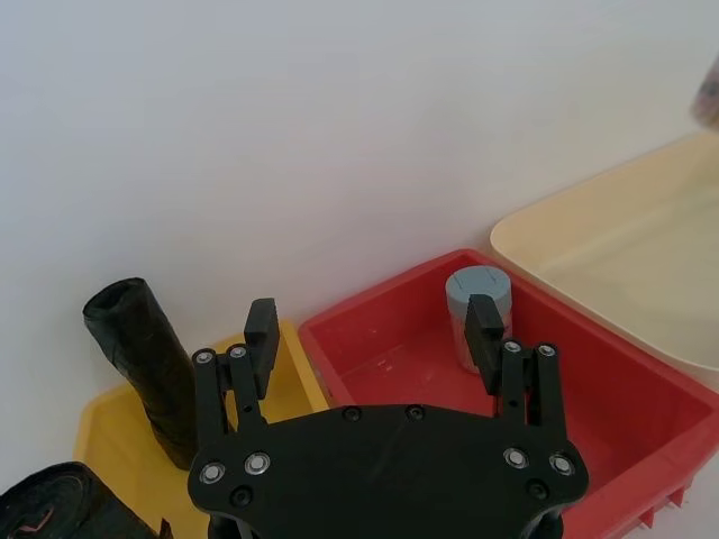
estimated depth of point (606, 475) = 28.8 cm
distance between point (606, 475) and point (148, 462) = 36.5 cm
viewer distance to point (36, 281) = 31.2 cm
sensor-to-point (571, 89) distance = 41.7 cm
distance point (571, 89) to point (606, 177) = 11.4 cm
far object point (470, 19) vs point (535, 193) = point (535, 193)
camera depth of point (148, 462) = 38.9 cm
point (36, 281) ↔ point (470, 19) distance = 38.3 cm
